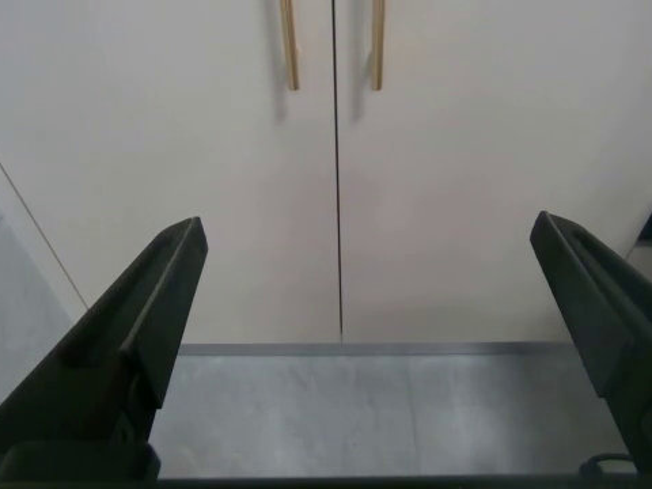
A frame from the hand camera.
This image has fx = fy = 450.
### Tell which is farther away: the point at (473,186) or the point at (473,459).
point at (473,459)

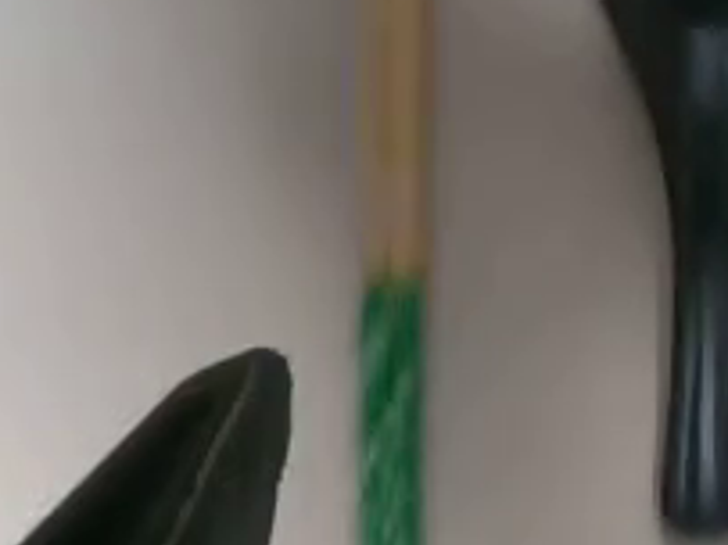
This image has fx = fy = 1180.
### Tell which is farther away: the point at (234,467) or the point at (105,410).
point at (105,410)

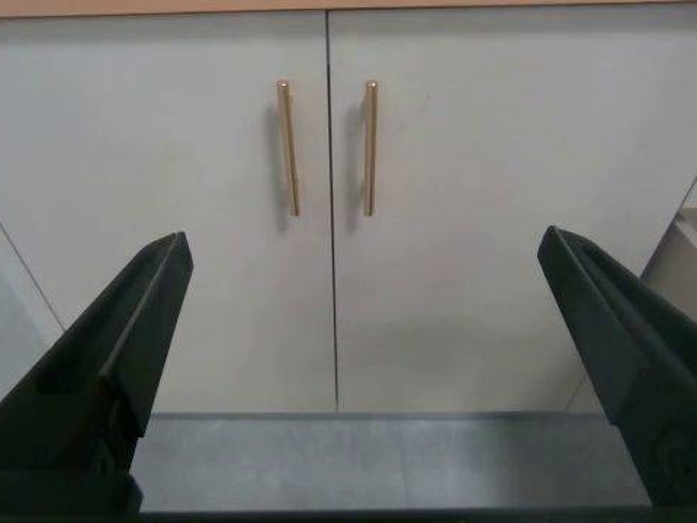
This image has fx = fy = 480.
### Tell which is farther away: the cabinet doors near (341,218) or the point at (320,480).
point at (320,480)

